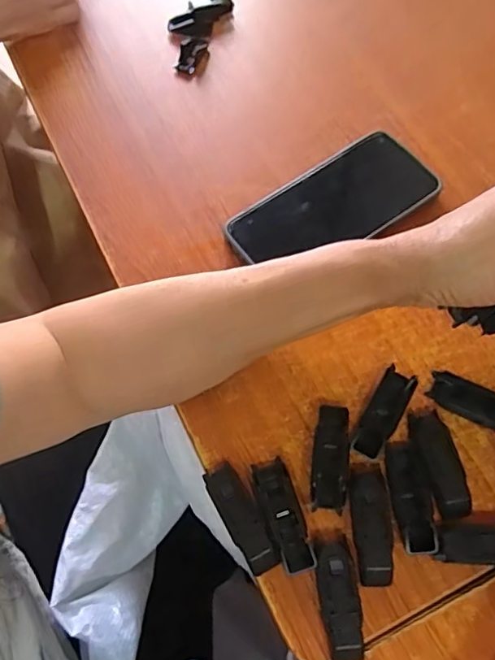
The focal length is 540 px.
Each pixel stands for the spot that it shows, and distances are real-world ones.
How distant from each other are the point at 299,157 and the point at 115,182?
0.506ft

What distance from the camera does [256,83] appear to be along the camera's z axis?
1.621 feet

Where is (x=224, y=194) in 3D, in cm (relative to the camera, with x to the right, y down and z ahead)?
(-1.9, -10.9, 43.7)

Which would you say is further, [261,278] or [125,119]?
[125,119]

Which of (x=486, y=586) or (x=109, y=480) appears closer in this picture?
(x=486, y=586)

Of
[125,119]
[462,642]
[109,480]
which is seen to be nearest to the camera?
[462,642]

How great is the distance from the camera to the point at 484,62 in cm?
51.1

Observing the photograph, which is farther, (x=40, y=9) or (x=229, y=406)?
(x=40, y=9)

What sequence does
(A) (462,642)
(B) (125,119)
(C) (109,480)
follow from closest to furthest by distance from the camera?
(A) (462,642), (C) (109,480), (B) (125,119)

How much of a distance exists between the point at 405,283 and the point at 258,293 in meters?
0.086

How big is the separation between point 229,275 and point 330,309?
65mm

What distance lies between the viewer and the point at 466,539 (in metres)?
0.316

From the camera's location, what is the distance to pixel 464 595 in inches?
12.38

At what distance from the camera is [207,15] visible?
517mm

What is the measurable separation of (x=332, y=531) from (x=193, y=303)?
0.164 m

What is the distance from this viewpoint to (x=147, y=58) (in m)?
0.510

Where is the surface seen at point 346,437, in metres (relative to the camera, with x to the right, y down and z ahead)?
(0.063, 0.069, 0.343)

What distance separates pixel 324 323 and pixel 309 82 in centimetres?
27.1

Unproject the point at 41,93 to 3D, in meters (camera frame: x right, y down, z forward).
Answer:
(-0.185, -0.212, 0.483)

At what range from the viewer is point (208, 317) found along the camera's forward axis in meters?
0.321

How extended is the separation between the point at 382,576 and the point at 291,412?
0.373 feet

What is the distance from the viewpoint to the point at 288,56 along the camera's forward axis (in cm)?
51.1

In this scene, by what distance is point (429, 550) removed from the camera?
31.6 cm
